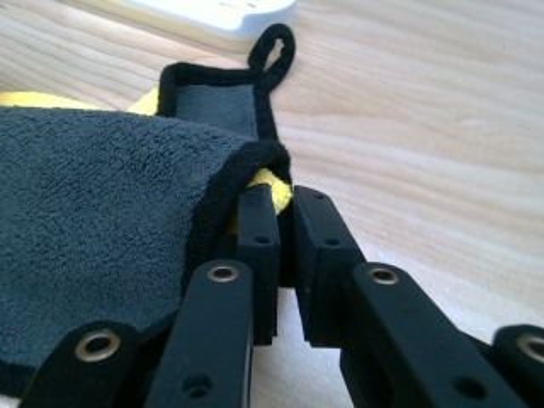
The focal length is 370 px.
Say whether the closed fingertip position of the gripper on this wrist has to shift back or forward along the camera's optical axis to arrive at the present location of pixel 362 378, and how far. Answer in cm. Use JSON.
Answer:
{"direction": "back", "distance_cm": 4.4}

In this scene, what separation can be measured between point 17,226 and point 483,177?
0.196m

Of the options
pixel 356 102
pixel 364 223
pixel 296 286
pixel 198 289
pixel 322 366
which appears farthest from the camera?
pixel 356 102

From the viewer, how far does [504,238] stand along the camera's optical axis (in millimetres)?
164

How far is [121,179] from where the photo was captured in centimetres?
10.3

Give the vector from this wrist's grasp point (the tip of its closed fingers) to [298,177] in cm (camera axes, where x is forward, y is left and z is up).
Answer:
(5.7, -0.9, 1.8)

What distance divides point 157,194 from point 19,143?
46mm

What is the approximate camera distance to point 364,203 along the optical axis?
0.166 metres

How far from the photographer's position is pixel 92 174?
4.06 inches

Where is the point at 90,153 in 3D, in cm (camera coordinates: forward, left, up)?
(10.4, 5.3, 1.5)

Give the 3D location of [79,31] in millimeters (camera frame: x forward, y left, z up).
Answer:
(215, 116, 104)

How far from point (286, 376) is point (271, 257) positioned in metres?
0.063

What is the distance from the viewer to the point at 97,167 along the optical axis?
10.4cm

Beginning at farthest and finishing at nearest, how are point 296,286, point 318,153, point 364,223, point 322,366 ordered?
point 318,153
point 364,223
point 322,366
point 296,286

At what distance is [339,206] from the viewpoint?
0.532 ft

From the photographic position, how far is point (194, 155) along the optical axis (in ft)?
0.343

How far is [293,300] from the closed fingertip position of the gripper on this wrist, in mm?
28

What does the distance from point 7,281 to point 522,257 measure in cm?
18.9

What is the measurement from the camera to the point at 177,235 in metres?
0.099

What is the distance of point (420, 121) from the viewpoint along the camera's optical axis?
20.5cm

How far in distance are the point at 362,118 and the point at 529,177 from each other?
86 mm

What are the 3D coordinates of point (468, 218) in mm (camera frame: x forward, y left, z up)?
(168, -87, -6)

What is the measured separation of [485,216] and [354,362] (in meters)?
0.129

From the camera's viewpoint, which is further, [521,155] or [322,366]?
[521,155]

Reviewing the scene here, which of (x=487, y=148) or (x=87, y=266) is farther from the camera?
(x=487, y=148)

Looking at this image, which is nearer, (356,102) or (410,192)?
(410,192)

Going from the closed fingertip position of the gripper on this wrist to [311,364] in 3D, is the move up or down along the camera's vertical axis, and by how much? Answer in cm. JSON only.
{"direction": "down", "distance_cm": 4.7}
